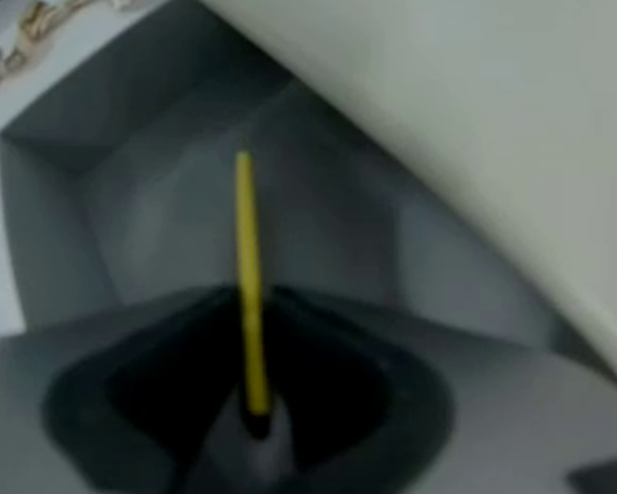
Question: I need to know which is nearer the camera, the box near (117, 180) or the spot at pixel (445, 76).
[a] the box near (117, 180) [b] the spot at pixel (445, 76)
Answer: b

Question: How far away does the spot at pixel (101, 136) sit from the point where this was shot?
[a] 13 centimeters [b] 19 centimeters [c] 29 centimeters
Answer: a

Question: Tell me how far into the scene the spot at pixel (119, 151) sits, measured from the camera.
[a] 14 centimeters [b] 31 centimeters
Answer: a

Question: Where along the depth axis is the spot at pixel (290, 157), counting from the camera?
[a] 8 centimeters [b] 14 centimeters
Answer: b

